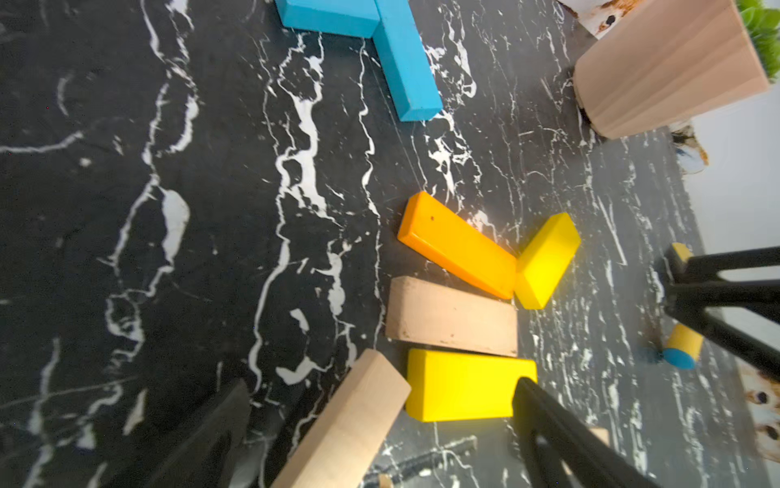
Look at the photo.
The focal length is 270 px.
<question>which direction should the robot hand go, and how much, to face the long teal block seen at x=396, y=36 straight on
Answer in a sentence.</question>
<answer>The in-plane displacement between the gripper axis and the long teal block seen at x=396, y=36 amounts to 1 centimeter right and 12 centimeters up.</answer>
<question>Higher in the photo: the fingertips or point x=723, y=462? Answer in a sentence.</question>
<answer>The fingertips are higher in the photo.</answer>
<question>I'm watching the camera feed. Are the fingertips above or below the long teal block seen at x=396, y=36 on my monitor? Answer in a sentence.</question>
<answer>In the 2D image, the fingertips are below the long teal block seen at x=396, y=36.</answer>
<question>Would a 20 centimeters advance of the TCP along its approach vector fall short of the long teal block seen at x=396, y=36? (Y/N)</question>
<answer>N</answer>
